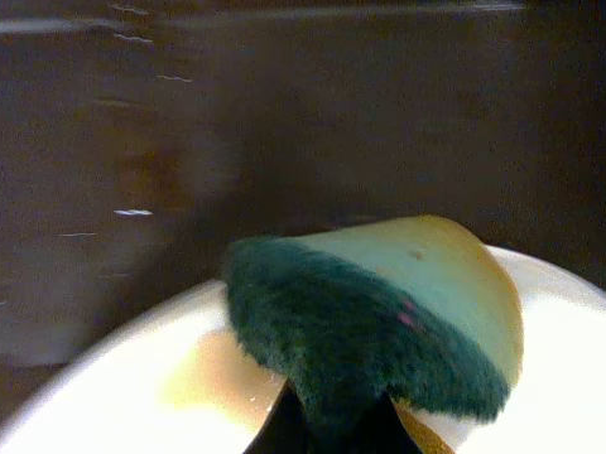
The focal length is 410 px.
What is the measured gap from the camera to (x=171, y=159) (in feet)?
0.301

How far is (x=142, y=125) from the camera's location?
0.296ft

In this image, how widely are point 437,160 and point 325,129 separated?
0.098 ft

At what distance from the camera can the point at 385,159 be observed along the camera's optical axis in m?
0.099

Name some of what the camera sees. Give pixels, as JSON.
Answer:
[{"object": "green-and-yellow sponge", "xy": [374, 315]}]

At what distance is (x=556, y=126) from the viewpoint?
0.346ft

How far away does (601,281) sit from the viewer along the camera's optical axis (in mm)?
114

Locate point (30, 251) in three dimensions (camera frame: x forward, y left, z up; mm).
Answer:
(90, 57, -5)

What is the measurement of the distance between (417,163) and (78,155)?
0.076m

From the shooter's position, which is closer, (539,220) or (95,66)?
(95,66)

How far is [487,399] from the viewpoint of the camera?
0.099 m

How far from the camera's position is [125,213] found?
92 millimetres

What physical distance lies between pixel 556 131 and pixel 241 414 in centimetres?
11.0

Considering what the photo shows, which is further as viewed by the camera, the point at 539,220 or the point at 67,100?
the point at 539,220

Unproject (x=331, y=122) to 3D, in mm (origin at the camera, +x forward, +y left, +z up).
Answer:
(96, -7, 24)

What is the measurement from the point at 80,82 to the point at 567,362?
0.455 feet

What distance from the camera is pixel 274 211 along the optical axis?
0.317ft
